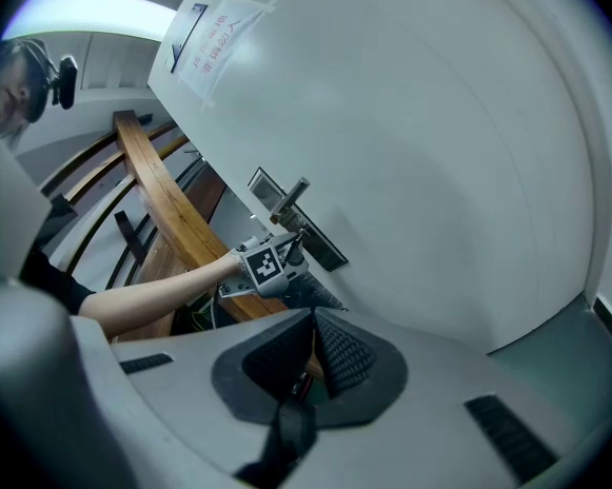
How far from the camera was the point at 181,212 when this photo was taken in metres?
0.598

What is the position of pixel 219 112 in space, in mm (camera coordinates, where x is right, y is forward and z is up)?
(-244, 327, 359)

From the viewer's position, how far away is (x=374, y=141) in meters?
0.253

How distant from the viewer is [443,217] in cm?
26.5

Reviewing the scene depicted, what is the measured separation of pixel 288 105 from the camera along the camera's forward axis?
272 mm

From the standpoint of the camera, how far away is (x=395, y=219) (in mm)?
310

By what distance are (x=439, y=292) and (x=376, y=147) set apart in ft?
1.314

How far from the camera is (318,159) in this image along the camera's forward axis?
31.0 centimetres

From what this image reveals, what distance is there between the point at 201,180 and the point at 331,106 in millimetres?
1058

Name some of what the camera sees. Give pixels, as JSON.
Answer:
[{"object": "paper notice", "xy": [217, 44]}]

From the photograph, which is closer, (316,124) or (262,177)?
(316,124)

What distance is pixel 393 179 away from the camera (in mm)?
274

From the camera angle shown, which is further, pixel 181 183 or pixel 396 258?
pixel 181 183

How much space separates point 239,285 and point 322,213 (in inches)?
9.33

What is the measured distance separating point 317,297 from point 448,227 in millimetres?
1033

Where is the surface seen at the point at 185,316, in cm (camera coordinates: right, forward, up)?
(-79.0, 87.6, -48.5)

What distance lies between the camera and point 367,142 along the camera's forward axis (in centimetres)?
25.9

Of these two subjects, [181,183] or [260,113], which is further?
[181,183]
